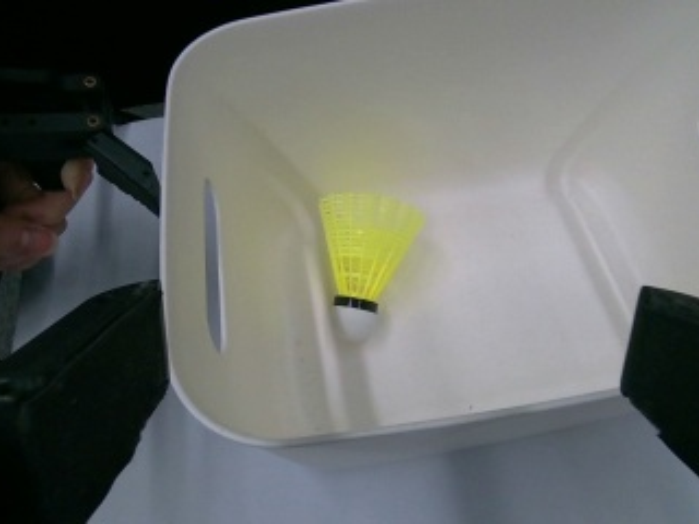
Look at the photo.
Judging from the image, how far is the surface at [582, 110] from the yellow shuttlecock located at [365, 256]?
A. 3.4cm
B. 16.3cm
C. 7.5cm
B
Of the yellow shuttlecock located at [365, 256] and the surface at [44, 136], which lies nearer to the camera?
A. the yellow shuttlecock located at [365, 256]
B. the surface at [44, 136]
B
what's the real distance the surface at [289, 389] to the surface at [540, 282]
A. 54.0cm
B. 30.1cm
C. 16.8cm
C
